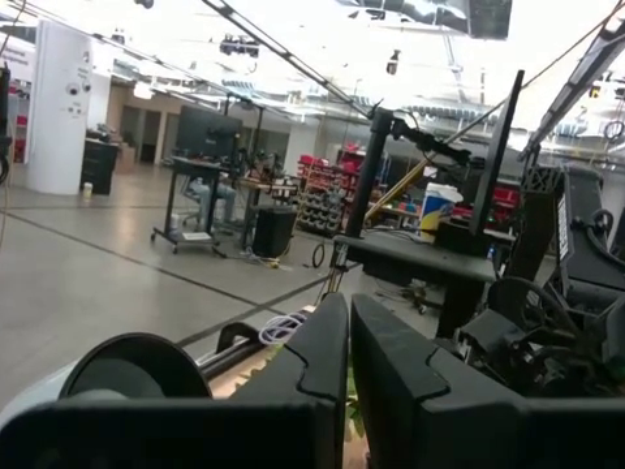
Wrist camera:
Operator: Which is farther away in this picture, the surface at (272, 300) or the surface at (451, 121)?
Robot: surface at (451, 121)
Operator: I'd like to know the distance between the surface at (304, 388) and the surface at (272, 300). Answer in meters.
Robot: 3.02
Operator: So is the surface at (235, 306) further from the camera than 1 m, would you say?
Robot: yes
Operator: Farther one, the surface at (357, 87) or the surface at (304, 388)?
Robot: surface at (357, 87)
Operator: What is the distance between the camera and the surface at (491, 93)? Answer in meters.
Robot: 4.59
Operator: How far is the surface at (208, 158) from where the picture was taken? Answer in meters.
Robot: 3.85
